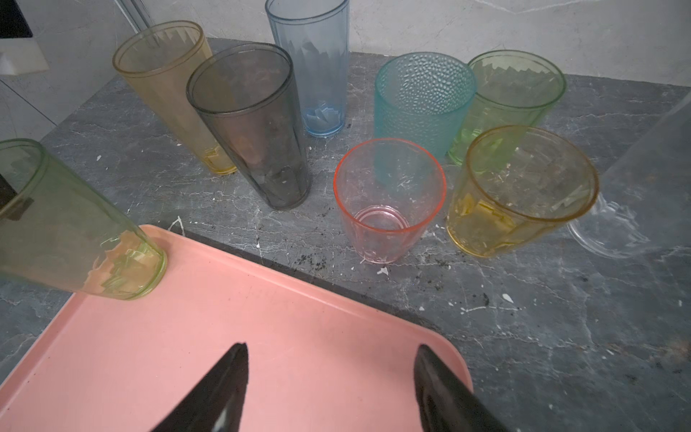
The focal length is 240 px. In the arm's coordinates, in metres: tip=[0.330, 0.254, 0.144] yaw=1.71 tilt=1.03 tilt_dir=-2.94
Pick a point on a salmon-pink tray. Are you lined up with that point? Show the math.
Salmon-pink tray: at (118, 357)
Where the gripper would land if lowered straight down: (343, 366)
Offset right in the picture ≈ -0.213 m
Offset up in the picture ≈ 0.010 m
Picture right, in the arm's axes = (cos(yaw), sin(yaw)) = (cos(1.71), sin(1.71)) = (-0.139, 0.990)
Picture up, in the arm's axes = (-sin(yaw), cos(yaw)) = (-0.990, -0.139)
Move = offset right · picture right + offset up · picture up = -0.213 · (-0.139, 0.990) + 0.010 · (-0.990, -0.139) = (0.020, -0.212) m
Goal = tip + move = (0.330, 0.254) + (0.020, -0.212) = (0.350, 0.042) m
Distance to move = √(0.020² + (-0.212)²) = 0.213 m
Lined up (within 0.02 m)? 0.213 ≥ 0.02, so no
